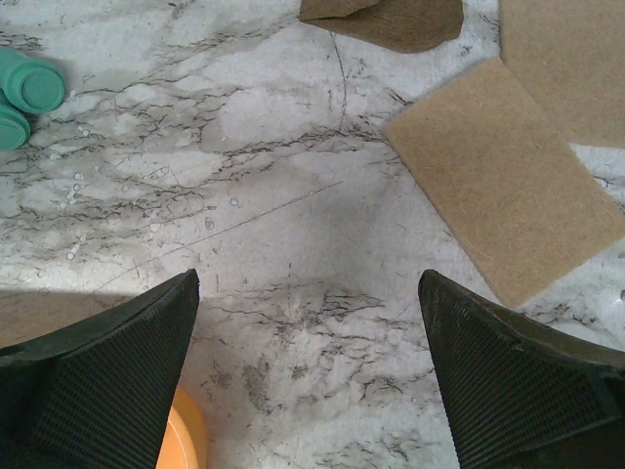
Is it a move to the right to line the TCP up with the brown cloth @ <525, 210>? Yes.
Say the depth of the brown cloth @ <525, 210>. Answer in centimeters. Digits only. 25.2
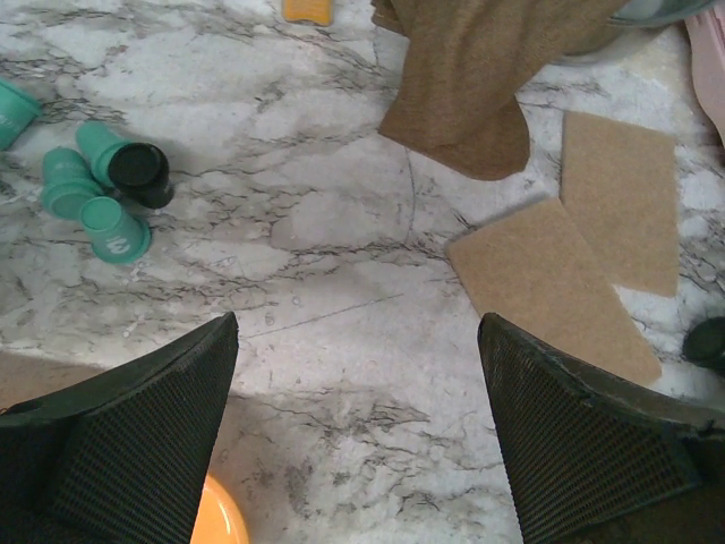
Is it a move to the right to line the TCP up with the brown cloth @ <477, 50>? Yes.
Say the depth of the brown cloth @ <477, 50>. Answer in centimeters. Digits only. 26.7
